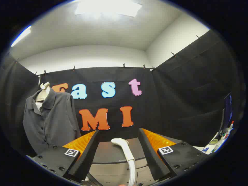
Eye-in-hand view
[request] how far past the grey worktop @ (108,152) is pixel (63,94), depth-wise
Give it in centimetres.
[reply] Approximately 7.4 centimeters.
[request] What's the z-distance of pixel (174,122) from the camera, in centimetres?
[reply] Approximately 103.9 centimeters.
[request] I'd like to know which is nearer the camera: pixel (64,45) or pixel (54,115).
[reply] Pixel (54,115).
[request] Is pixel (154,127) out past 160 centimeters from the camera? (Y/N)
[reply] N.
[request] closer to camera: pixel (75,99) or pixel (81,133)?
[reply] Pixel (81,133).
[request] I need the actual distance from pixel (54,115) to pixel (64,45), not the on-screen one. Give it in centimetres.
[reply] Approximately 278.9 centimeters.
